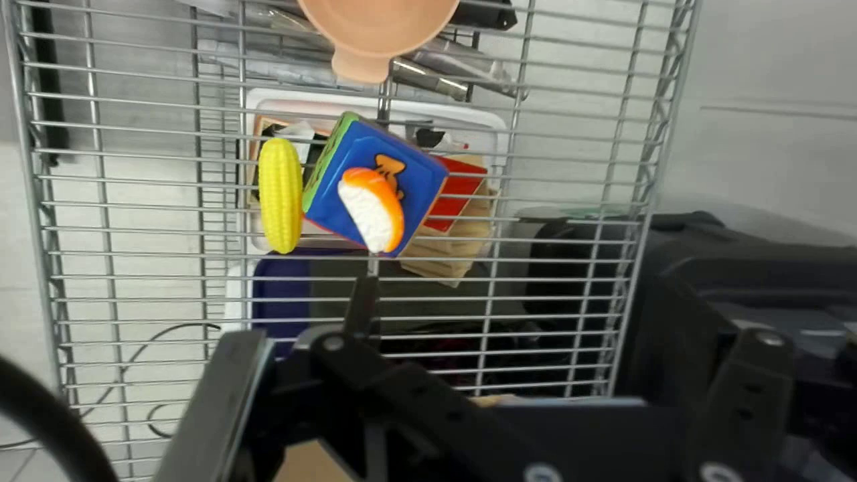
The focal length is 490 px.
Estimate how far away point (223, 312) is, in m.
1.098
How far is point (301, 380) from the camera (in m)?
0.111
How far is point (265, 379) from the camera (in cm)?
10.5
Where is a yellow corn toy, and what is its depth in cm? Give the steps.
Pixel: (281, 181)
Endpoints: (277, 138), (284, 253)
Span in the image = sqrt((284 - 277)^2 + (253 - 138)^2) = 115 px
Actual span: about 8.8 cm
Distance from the camera = focal length * actual span / span in the image = 490 * 8.8 / 115 = 37.5 cm
